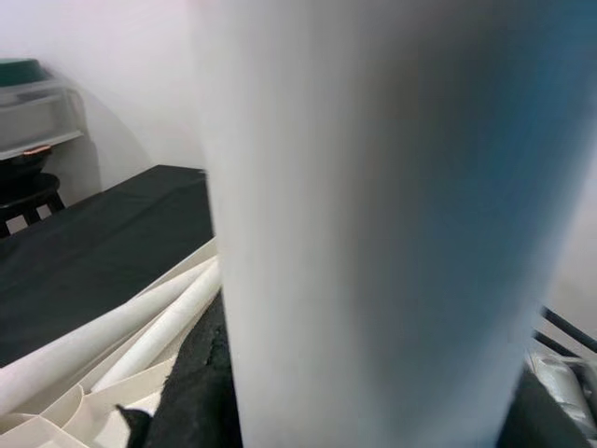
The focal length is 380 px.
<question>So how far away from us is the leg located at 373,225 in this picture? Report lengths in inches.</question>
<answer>1.9 in</answer>
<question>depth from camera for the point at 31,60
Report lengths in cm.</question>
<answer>83.4 cm</answer>
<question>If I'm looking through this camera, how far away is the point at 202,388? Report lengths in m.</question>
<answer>0.067 m</answer>
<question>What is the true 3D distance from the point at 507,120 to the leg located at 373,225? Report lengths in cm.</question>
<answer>2.0 cm</answer>
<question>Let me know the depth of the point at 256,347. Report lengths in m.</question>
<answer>0.060 m</answer>
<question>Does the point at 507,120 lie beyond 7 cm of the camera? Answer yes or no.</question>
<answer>no</answer>
